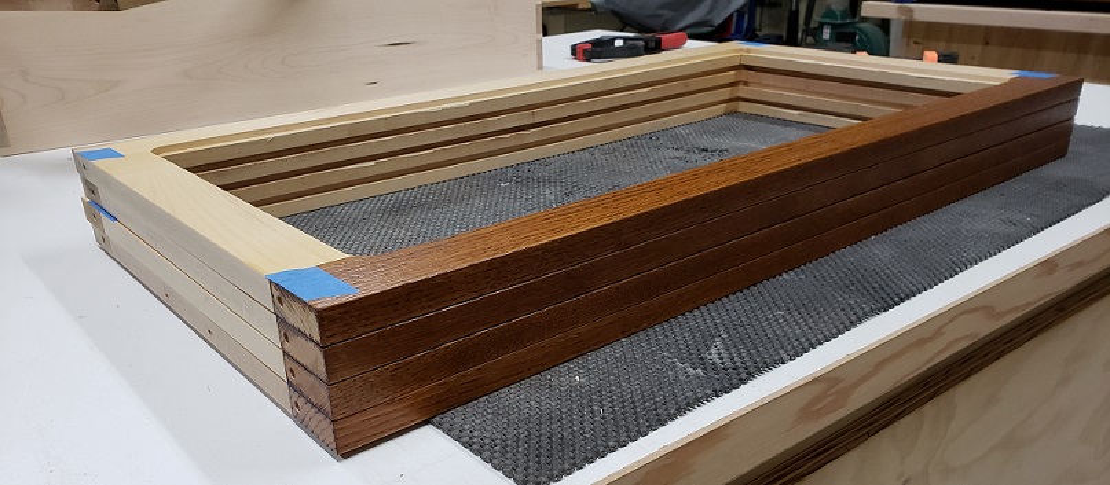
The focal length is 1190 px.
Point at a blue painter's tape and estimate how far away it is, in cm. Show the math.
Position in the image: (312, 283)
Endpoints: (266, 276), (358, 290)
Size in the image = sqrt((358 - 266)^2 + (290 - 276)^2) = 93 px
Physical size: about 5.5 cm
Depth = focal length * physical size / size in the image = 1190 * 5.5 / 93 = 70.4 cm
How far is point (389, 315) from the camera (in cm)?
69.8
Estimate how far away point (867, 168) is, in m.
0.956
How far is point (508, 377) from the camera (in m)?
0.757
